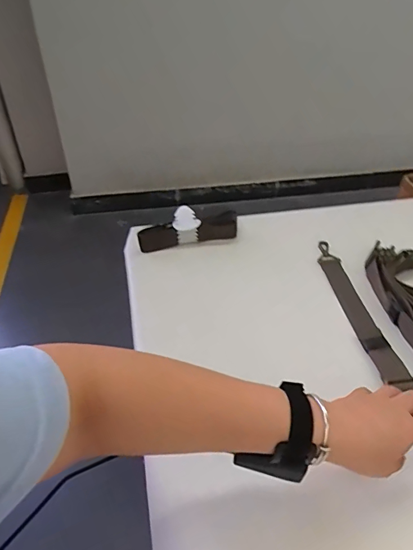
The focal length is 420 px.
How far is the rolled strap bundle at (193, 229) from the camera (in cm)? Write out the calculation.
Edges: (137, 234), (237, 217)
Actual span ≈ 19.0 cm
Span in pixels = sqrt((237 - 137)^2 + (234 - 217)^2) = 101 px
Distance from the camera = focal length * actual span / span in pixels = 420 * 19.0 / 101 = 79.0 cm
